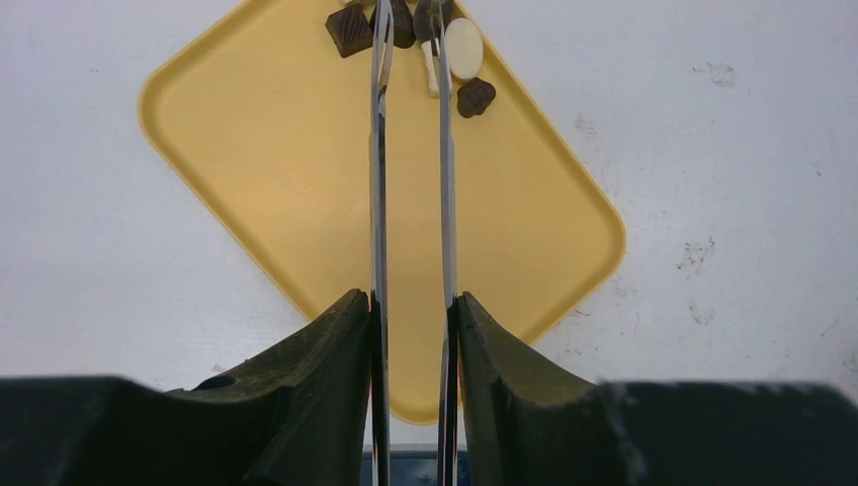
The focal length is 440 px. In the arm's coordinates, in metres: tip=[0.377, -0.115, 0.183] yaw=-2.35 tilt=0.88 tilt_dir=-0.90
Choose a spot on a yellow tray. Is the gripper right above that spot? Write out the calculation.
Yellow tray: at (254, 103)
Spot straight below the gripper: (389, 267)
Offset right in the picture ~ -0.093 m
Offset up in the picture ~ 0.113 m
Picture right, in the arm's axes = (cos(yaw), sin(yaw)) = (cos(-2.35), sin(-2.35)) = (-0.703, -0.711)
Picture up, in the arm's axes = (-sin(yaw), cos(yaw)) = (0.711, -0.703)
Move = offset right * picture right + offset up * picture up = -0.093 * (-0.703, -0.711) + 0.113 * (0.711, -0.703) = (0.146, -0.013) m
New position = tip + move = (0.377, -0.115) + (0.146, -0.013) = (0.523, -0.128) m
Distance to move = sqrt(0.146**2 + (-0.013)**2) = 0.147 m
Lined up (within 0.02 m)? 0.147 >= 0.02, so no
